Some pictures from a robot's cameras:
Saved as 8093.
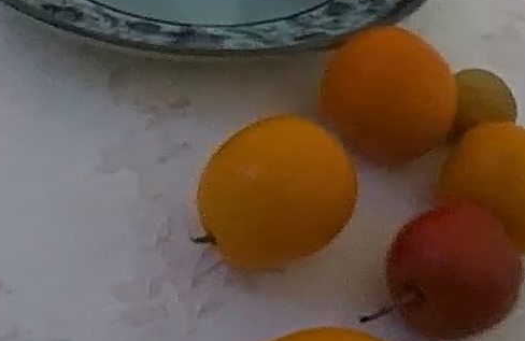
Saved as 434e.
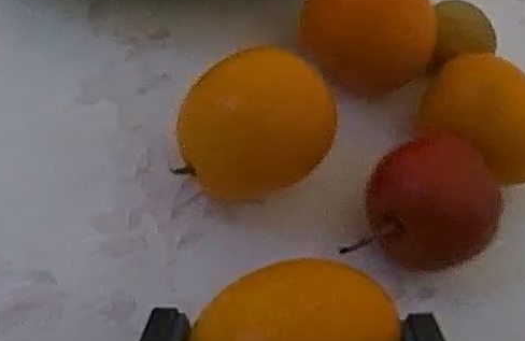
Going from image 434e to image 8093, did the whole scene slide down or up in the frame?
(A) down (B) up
(A)
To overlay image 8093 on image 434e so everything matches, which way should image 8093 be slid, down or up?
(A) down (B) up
(B)
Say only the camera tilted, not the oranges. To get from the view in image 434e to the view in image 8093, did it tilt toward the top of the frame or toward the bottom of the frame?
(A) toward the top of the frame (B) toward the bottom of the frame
(A)
